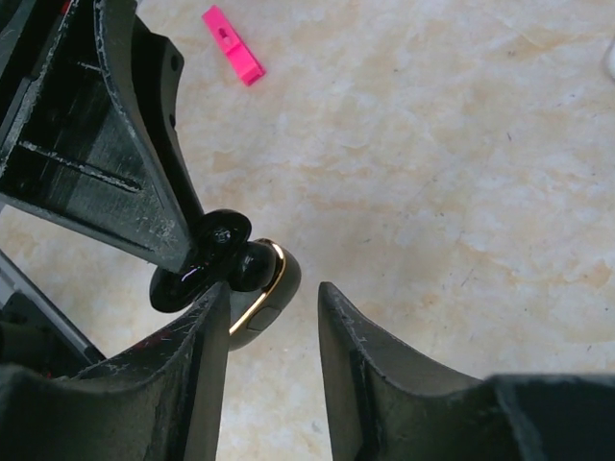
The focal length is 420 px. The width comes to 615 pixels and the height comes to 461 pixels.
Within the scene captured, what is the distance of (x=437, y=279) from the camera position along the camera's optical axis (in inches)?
13.03

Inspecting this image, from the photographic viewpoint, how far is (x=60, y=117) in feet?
0.531

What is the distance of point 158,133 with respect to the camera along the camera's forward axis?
0.192 metres

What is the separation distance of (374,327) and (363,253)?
260mm

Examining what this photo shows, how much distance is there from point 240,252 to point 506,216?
0.246 m

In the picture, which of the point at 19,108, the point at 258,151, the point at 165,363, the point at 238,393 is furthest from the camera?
the point at 258,151

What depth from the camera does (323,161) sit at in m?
0.408

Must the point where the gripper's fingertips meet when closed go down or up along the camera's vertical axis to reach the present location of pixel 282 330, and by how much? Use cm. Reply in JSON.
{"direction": "down", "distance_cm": 6.6}

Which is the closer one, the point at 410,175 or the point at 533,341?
the point at 533,341

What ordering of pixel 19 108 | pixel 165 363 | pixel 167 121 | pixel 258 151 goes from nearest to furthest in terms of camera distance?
pixel 165 363
pixel 19 108
pixel 167 121
pixel 258 151

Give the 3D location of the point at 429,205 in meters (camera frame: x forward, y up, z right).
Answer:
(0.355, 0.021, 0.101)

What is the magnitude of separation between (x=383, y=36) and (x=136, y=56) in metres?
0.307

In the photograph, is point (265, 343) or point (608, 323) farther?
point (265, 343)

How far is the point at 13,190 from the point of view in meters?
0.155

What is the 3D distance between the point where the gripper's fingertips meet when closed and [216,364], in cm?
4.2

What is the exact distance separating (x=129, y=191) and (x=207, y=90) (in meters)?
0.384

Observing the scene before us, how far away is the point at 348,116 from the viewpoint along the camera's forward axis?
0.416m

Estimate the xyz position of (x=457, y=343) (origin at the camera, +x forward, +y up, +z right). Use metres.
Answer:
(0.310, -0.083, 0.110)

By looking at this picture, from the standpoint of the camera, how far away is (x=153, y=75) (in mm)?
198

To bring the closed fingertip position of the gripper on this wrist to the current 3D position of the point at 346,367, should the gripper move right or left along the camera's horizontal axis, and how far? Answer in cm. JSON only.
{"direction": "right", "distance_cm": 2.0}

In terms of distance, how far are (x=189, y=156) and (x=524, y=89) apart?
1.126 ft

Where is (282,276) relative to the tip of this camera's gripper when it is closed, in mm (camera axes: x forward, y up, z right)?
(15, 3, 2)

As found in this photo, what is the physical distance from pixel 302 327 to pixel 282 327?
0.059 feet

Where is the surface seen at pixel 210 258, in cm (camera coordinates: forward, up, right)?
(16.3, -1.1, -3.8)

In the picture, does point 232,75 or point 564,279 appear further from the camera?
point 232,75

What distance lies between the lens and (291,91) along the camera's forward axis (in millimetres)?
454

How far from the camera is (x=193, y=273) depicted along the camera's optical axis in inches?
6.43
